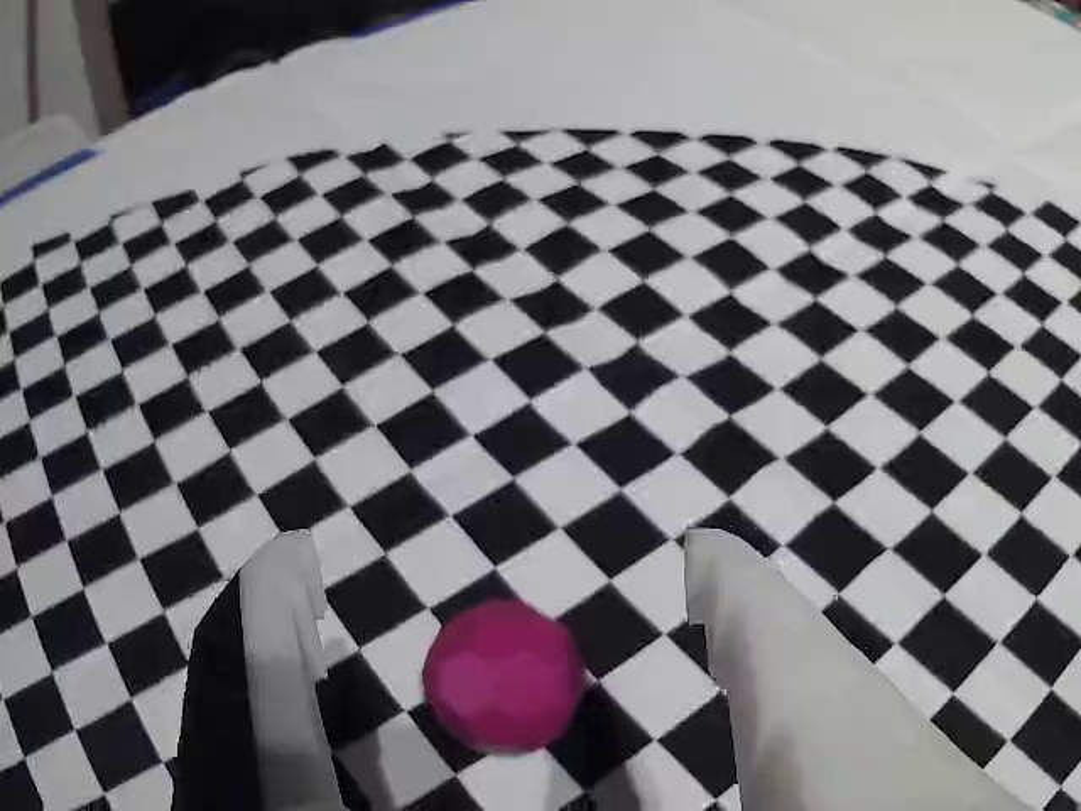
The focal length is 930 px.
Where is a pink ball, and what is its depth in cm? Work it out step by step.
Position in the image: (504, 674)
Endpoints: (435, 644), (574, 713)
Size in pixels = sqrt((574 - 435)^2 + (713 - 644)^2) = 155 px
Physical size ≈ 3.2 cm
Distance = focal length * physical size / size in pixels = 930 * 3.2 / 155 = 19.2 cm
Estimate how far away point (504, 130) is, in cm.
38.0
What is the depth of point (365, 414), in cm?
26.5
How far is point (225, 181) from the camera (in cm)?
36.0
